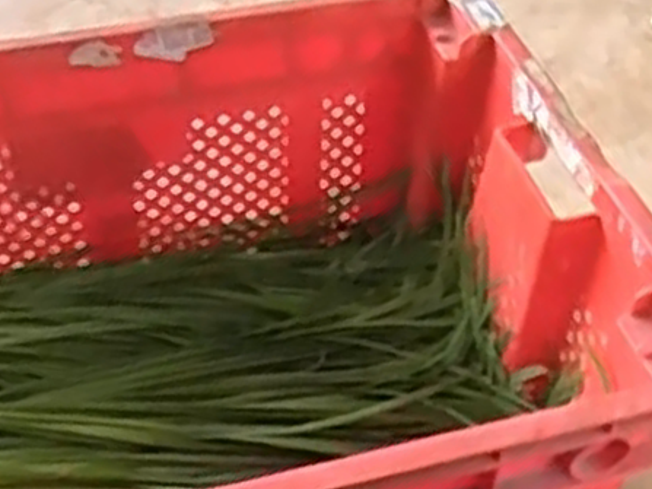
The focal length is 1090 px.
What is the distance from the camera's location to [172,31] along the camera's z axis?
80.5 cm

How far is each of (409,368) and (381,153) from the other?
20.6cm

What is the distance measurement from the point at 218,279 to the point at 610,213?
32.1 centimetres

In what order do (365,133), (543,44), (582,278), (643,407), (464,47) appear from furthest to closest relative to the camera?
(543,44), (365,133), (464,47), (582,278), (643,407)

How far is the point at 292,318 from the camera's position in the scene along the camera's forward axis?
84.6 centimetres

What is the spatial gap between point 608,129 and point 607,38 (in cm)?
16.9

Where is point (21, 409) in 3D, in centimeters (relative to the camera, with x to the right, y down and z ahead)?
(-21.5, 11.6, 76.2)

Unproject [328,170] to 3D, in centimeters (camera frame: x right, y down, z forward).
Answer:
(0.2, -6.3, 92.9)

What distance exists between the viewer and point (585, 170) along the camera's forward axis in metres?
0.712

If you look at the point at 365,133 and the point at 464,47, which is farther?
the point at 365,133

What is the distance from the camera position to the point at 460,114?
0.862m

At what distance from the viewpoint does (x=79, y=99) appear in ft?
2.678

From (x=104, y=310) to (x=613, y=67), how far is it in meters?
0.735

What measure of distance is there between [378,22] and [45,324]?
345 millimetres

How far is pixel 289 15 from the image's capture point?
32.59 inches

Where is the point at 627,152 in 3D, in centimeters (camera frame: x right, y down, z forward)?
(32.7, -10.0, 119.6)

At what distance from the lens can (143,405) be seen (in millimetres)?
774

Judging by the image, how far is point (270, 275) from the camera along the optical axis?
884mm

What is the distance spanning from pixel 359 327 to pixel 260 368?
0.087 m

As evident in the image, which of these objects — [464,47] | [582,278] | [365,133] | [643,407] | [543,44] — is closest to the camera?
[643,407]

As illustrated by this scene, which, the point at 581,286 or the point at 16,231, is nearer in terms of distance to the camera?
the point at 581,286

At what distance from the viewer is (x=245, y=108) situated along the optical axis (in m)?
0.863

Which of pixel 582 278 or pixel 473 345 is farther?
pixel 473 345
